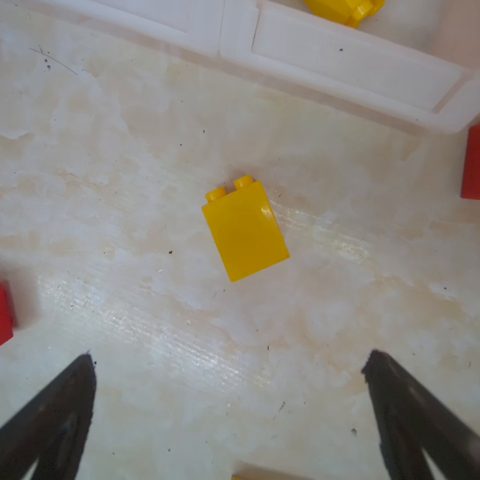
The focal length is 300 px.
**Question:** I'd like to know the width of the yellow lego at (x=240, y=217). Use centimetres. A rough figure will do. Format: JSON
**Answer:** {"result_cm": 3}

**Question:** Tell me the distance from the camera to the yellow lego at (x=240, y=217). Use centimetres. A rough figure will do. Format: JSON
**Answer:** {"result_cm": 15}

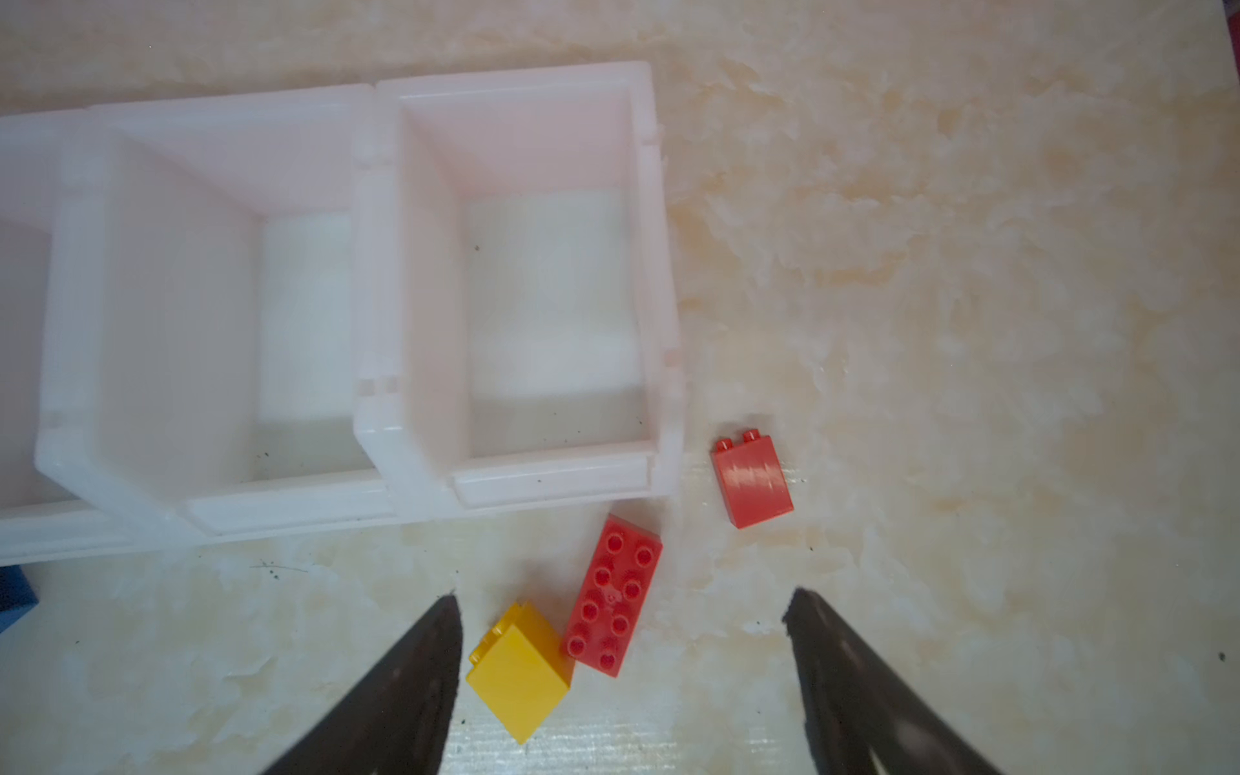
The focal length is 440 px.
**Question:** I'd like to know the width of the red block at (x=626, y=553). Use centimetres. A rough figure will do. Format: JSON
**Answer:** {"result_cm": 3}

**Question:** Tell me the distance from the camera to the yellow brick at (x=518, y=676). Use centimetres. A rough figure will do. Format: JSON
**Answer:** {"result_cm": 20}

